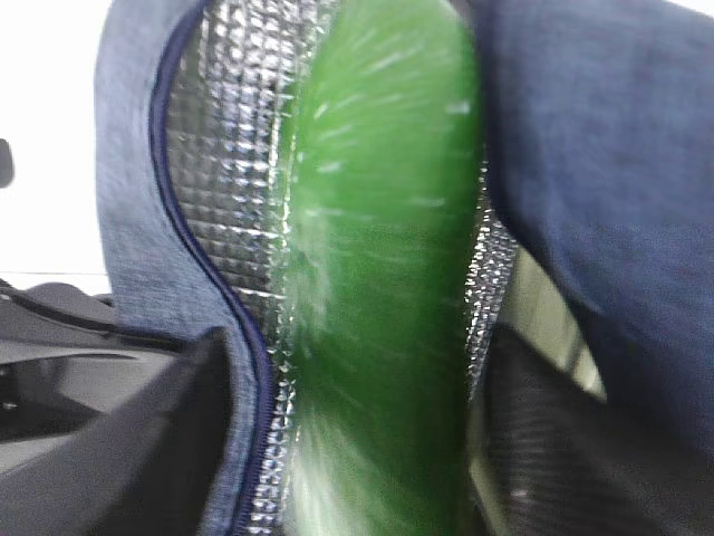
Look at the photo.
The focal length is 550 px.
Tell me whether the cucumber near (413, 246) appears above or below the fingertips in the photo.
above
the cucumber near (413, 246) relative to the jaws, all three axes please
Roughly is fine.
right by 1 centimeter / up by 3 centimeters / back by 1 centimeter
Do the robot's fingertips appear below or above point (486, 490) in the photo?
above
